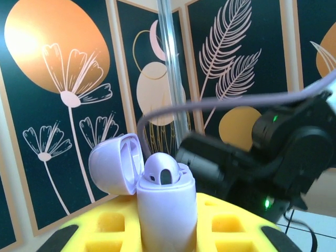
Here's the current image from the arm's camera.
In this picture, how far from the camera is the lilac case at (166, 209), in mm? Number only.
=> 62
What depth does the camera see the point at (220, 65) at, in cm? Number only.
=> 75.1
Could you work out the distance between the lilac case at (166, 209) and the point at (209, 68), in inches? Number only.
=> 30.5
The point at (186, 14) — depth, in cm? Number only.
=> 79.7
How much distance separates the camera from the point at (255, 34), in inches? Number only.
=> 25.8
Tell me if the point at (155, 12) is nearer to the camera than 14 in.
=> nope
